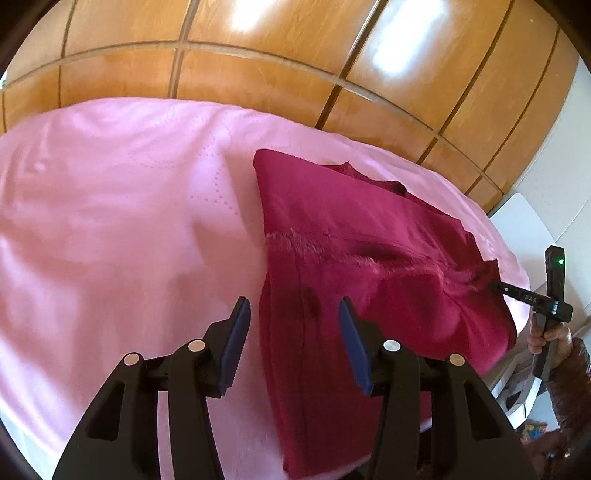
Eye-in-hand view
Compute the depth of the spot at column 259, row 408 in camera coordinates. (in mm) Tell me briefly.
It's about 113 millimeters away.

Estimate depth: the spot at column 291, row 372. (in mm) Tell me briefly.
Roughly 129 millimeters.

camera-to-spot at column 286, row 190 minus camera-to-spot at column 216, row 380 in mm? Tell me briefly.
I'd say 169 millimeters.

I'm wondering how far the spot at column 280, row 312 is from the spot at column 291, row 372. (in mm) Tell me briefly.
About 44 millimeters apart.

